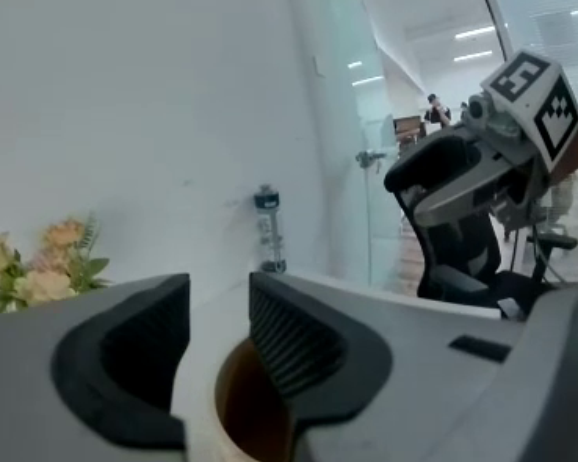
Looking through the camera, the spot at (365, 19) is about 134 centimeters away.
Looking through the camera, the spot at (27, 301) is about 17 centimeters away.
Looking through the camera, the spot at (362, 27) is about 130 centimeters away.
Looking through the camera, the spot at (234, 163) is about 59 centimeters away.
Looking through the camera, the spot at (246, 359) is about 27 centimeters away.
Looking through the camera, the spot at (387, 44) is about 245 centimeters away.
